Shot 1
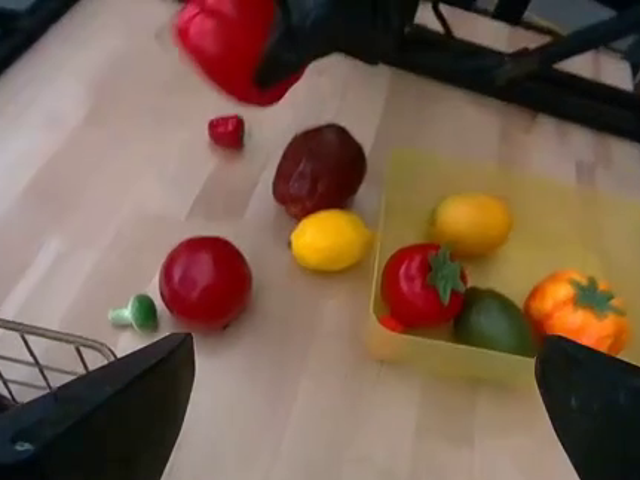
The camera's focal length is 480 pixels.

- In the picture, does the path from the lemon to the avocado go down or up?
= down
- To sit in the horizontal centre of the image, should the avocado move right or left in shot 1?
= left
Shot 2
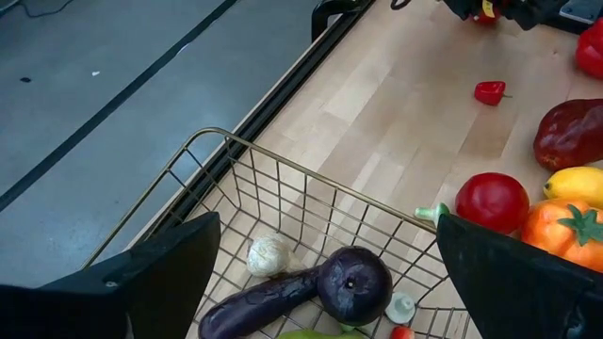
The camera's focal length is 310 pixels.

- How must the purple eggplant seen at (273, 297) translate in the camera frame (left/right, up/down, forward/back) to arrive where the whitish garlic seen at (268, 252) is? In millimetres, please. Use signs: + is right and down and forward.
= -7, -39, 15
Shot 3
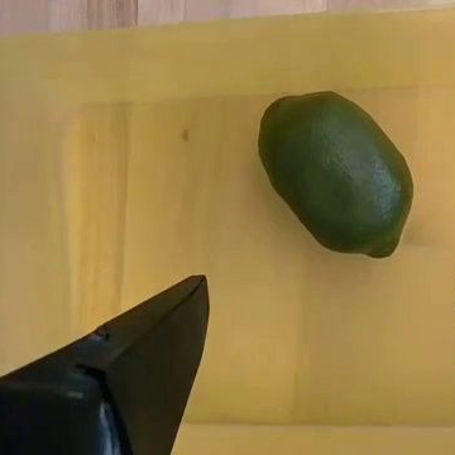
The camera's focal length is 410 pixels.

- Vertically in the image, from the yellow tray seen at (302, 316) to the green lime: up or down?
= up
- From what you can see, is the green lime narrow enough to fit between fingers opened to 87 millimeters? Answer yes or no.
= yes
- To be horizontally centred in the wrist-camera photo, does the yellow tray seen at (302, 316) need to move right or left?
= left
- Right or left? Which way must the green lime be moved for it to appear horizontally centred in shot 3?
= left
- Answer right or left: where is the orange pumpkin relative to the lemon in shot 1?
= right
